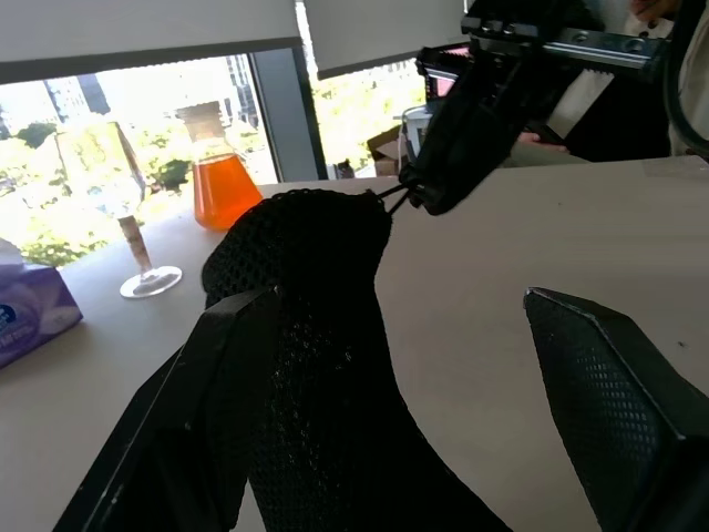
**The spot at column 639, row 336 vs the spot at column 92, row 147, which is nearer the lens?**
the spot at column 639, row 336

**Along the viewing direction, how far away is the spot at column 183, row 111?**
549 millimeters

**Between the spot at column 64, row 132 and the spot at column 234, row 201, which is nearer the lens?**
the spot at column 64, row 132

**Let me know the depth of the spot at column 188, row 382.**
64 millimeters

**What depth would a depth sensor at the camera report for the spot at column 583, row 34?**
168 millimeters

